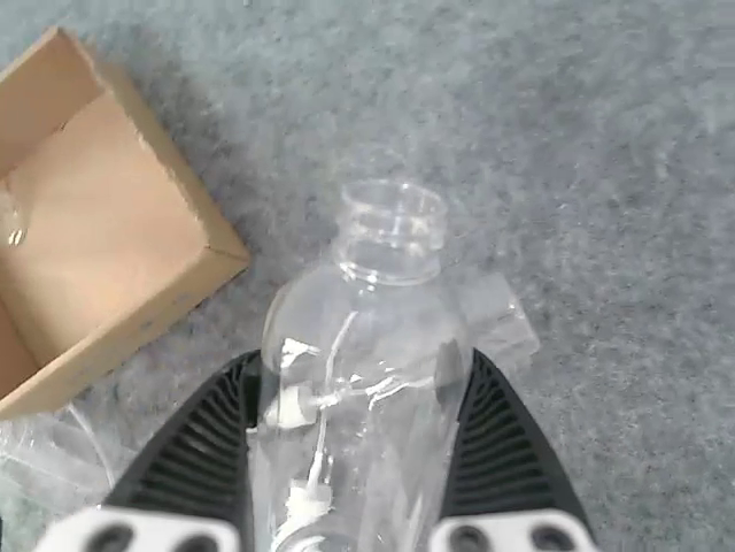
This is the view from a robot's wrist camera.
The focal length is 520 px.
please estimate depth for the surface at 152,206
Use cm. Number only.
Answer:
31.6
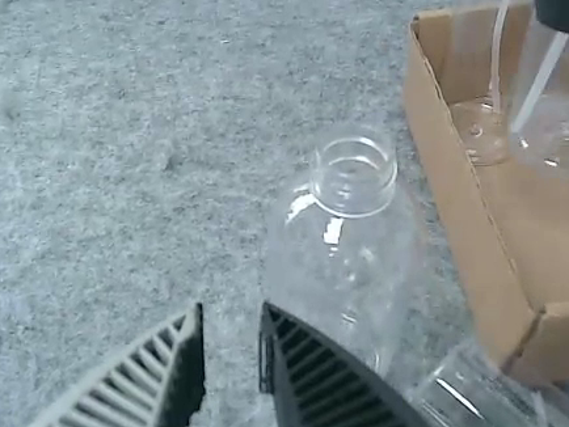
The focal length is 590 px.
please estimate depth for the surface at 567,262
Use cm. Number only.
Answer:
29.4
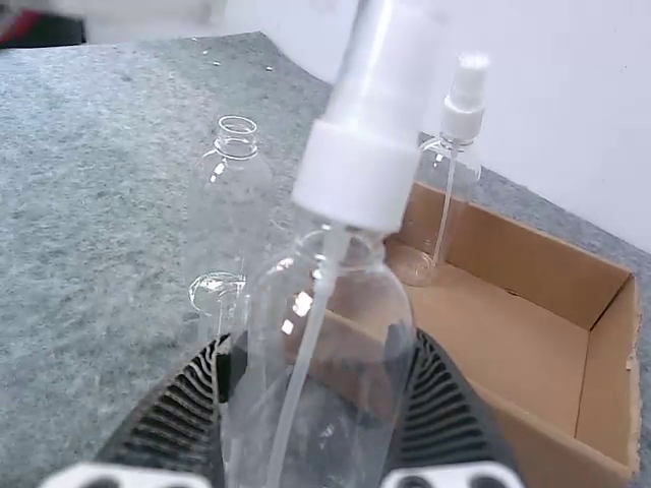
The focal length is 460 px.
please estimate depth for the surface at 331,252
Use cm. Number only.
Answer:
9.1
